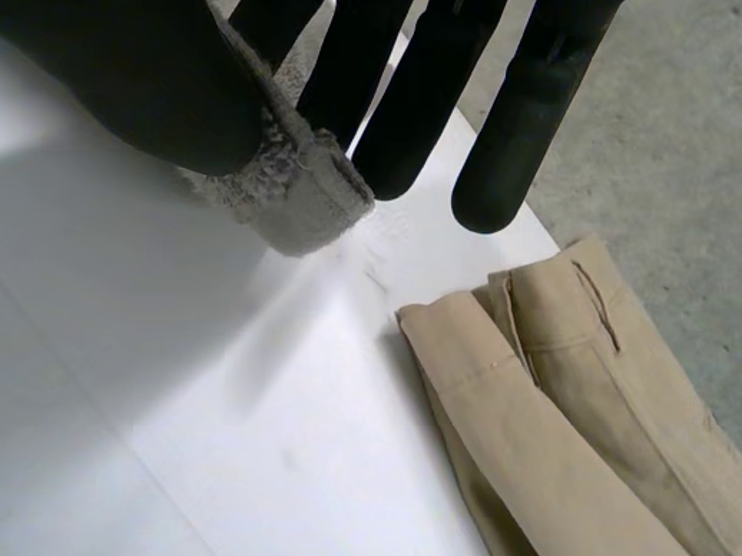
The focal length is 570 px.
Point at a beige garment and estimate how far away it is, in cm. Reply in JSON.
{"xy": [563, 495], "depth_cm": 21.0}
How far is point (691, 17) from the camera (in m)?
0.51
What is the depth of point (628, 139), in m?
0.56
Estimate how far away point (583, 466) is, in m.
0.21
